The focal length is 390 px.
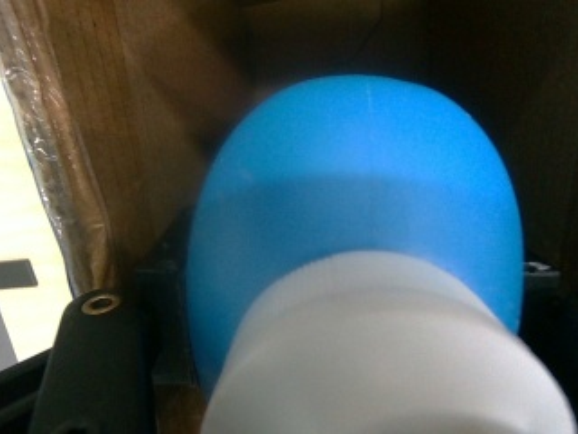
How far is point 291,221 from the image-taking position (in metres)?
0.080

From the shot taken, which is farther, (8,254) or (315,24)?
(8,254)

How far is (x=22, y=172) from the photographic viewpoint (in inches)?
10.17

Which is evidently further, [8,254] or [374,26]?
[8,254]

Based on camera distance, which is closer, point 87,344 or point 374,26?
point 87,344

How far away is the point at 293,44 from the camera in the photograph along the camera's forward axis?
197 millimetres

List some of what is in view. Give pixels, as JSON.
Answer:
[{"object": "white ribbed collar", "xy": [358, 283]}]

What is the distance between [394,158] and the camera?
0.080 metres

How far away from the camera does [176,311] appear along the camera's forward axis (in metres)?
0.094

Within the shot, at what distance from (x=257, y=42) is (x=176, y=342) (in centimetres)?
15.7

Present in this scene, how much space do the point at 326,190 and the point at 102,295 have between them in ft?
0.180

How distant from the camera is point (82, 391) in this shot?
6.5 centimetres

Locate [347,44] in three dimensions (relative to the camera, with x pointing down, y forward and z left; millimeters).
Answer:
(-86, 195, -29)

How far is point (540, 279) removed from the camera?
9.1cm

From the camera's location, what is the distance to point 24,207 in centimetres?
26.7

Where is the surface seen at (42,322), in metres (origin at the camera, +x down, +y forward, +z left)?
(0.081, 0.299, 0.190)

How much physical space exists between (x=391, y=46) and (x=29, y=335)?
1.076ft
